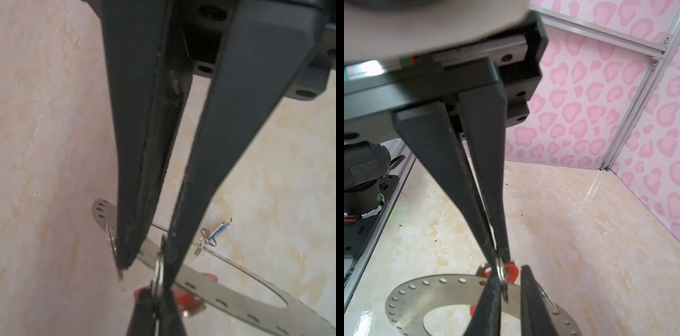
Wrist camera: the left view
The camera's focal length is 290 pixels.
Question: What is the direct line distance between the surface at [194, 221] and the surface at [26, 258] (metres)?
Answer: Around 0.378 m.

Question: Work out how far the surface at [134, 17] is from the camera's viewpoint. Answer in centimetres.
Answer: Its depth is about 7.2 cm.

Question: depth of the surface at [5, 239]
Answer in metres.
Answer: I'd say 0.409 m.

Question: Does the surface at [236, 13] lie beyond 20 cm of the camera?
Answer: No.

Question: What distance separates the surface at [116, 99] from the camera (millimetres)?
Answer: Close to 79 mm.

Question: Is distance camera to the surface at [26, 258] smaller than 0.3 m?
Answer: No.

